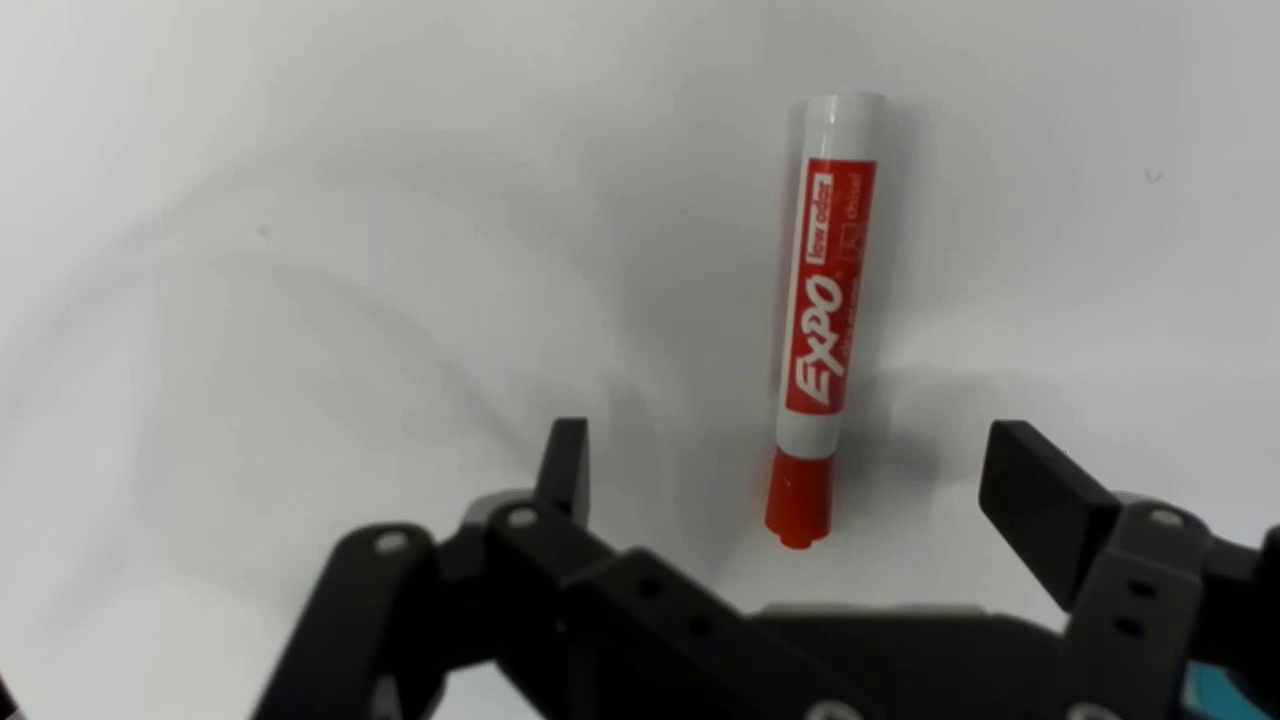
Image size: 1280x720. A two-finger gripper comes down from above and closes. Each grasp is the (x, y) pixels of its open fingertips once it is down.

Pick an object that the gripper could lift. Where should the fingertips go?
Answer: [[738, 335], [885, 342]]

